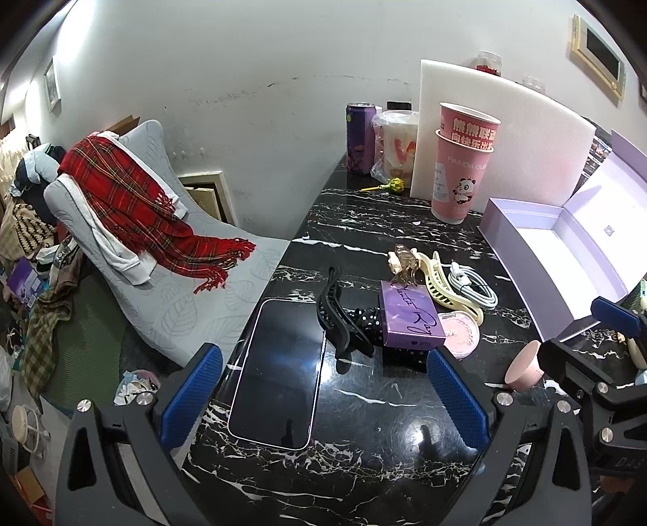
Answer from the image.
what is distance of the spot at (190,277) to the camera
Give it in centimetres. 66.9
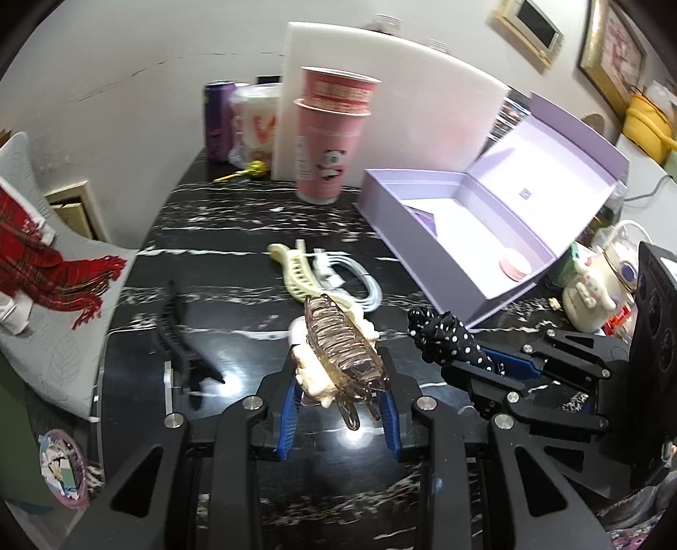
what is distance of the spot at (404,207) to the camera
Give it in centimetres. 27.6
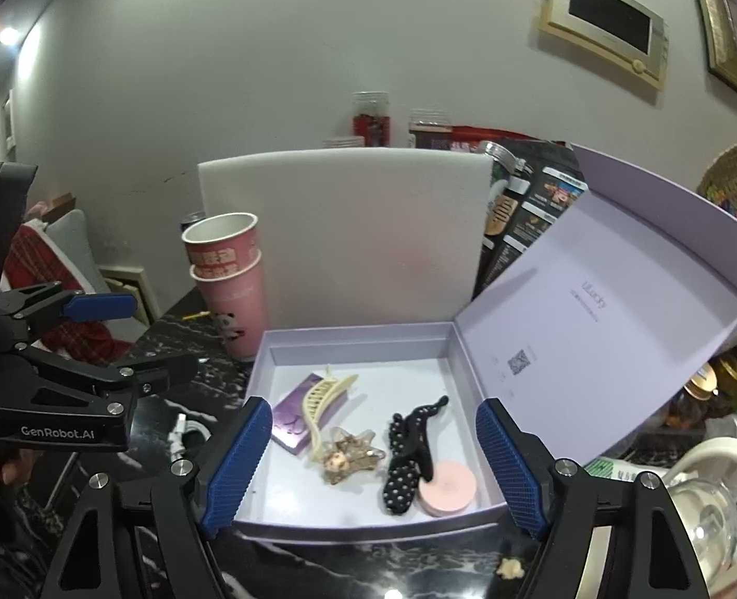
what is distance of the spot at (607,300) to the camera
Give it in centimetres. 20.4
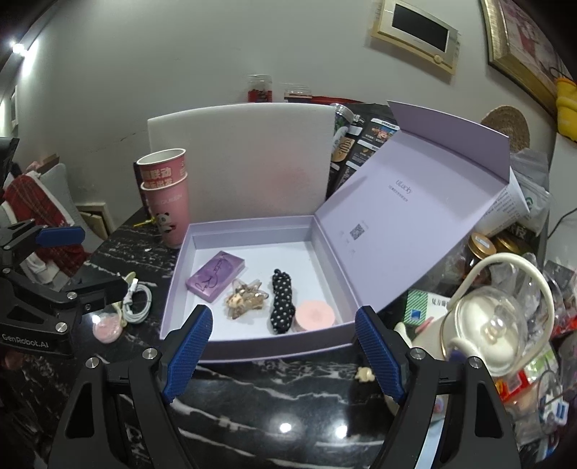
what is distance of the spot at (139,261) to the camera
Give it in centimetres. 36.3
